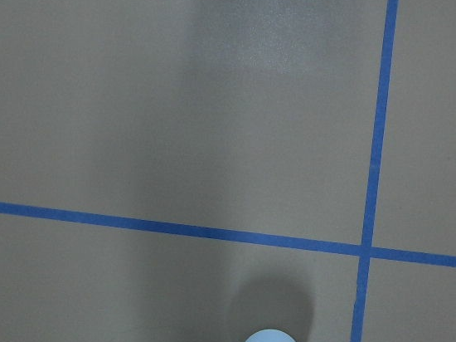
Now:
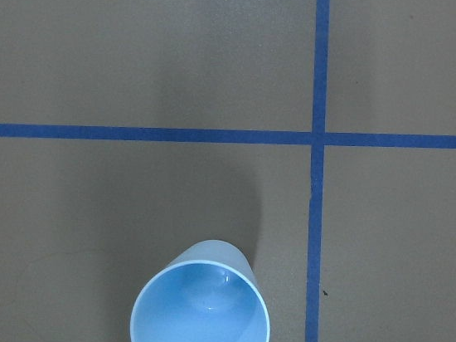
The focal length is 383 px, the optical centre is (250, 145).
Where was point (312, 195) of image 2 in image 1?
[356, 298]
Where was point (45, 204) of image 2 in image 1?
[135, 285]
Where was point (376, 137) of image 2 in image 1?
[414, 254]
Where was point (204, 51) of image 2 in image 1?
[278, 171]
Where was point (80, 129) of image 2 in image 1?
[171, 225]
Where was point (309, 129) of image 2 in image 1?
[359, 243]
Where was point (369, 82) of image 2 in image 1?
[411, 209]
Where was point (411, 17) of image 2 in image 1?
[449, 158]
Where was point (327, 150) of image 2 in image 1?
[373, 262]
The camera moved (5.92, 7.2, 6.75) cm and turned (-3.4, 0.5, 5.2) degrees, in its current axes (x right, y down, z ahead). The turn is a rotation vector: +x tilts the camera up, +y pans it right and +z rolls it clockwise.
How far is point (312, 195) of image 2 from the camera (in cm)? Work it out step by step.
In image 1: (356, 298)
Lens distortion: small
Without the rotation = (356, 298) rotated by (3.4, -0.5, -5.2) degrees = (362, 262)
Parallax in y = 262 - 195 = 67 px
Pixels from centre = 262 - 145 = 117 px
Depth = (focal length * move down - pixels from centre * move ahead) / parallax = (383 * 7.2 - 117 * 6.75) / 67 = (2757.6 - 789.75) / 67 = 1967.85 / 67 = 29.4 cm
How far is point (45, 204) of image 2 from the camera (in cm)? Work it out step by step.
In image 1: (135, 285)
Lens distortion: small
Without the rotation = (135, 285) rotated by (3.4, -0.5, -5.2) degrees = (146, 270)
Parallax in x = 146 - 45 = 101 px
Pixels from centre = 146 - 250 = -104 px
Depth = (focal length * move right - pixels from centre * move ahead) / parallax = (383 * 5.92 - (-104) * 6.75) / 101 = (2267.36 - (-702)) / 101 = 2969.36 / 101 = 29.4 cm
